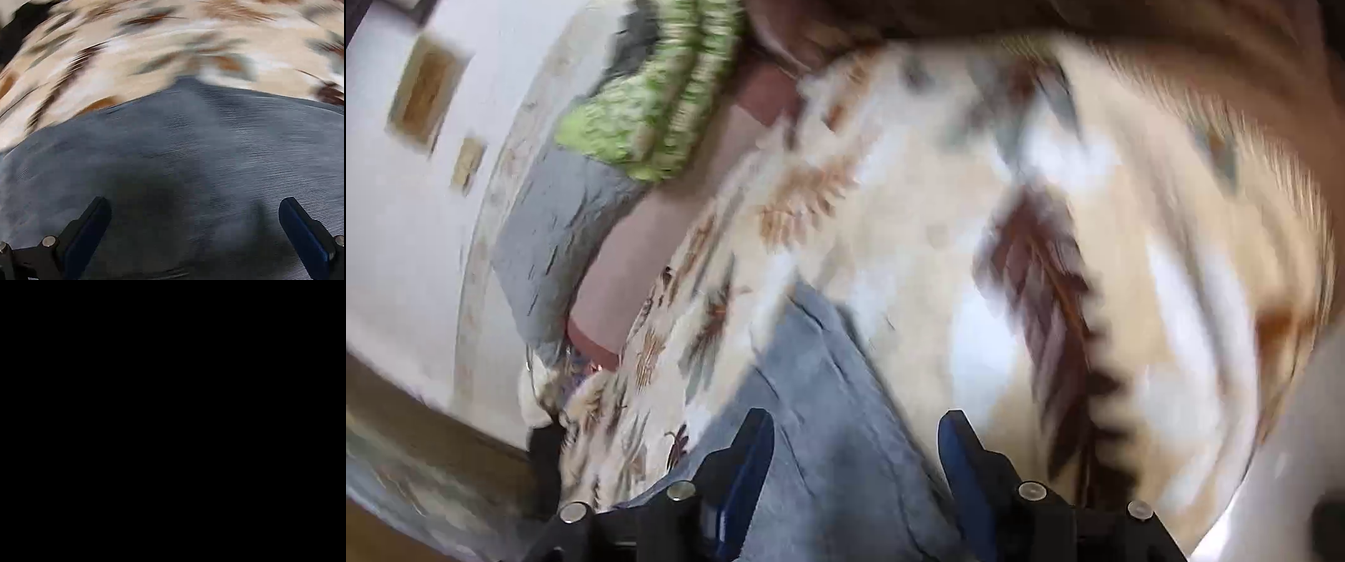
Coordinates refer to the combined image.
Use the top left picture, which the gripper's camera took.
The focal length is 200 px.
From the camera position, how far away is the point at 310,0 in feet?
1.127

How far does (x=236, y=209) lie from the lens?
0.130 m

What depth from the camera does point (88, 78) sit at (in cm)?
27.7

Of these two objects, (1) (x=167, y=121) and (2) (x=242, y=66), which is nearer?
(1) (x=167, y=121)

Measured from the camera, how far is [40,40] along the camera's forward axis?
1.459 ft

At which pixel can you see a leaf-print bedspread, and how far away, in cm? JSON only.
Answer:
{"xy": [194, 42], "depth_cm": 27.6}

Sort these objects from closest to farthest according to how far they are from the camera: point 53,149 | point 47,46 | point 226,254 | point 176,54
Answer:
point 226,254, point 53,149, point 176,54, point 47,46

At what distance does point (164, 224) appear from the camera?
0.128m

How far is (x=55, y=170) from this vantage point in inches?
5.69

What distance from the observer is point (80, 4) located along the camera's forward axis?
48.5cm

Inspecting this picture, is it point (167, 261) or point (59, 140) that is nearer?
point (167, 261)

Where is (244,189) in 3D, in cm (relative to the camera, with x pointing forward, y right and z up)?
(13.7, 5.3, -3.7)

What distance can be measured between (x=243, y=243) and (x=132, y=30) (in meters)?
0.380

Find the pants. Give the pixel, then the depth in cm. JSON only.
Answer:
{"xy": [211, 162], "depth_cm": 15.3}

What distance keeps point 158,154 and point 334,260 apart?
0.139 metres

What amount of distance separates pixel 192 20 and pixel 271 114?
0.260 metres

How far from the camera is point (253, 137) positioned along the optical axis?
157mm

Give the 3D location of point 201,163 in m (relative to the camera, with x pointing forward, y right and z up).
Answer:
(0.154, 0.023, -0.018)

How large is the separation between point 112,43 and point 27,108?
191 millimetres
